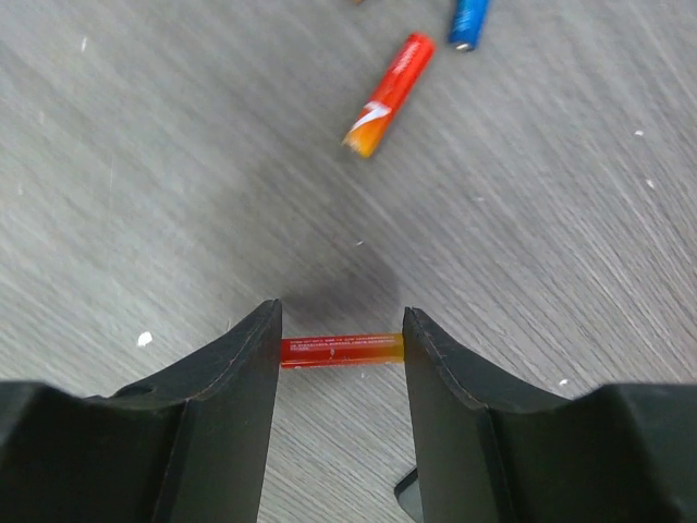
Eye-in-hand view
What depth does the camera see the orange battery at (366, 133) at in mm? -> 139
how long is the orange battery at (366, 133) actually, not in the image
(Unit: mm) -> 42
